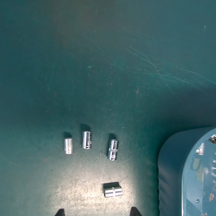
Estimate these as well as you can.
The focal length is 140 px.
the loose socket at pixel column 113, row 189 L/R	right
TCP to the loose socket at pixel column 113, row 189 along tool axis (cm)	6.8
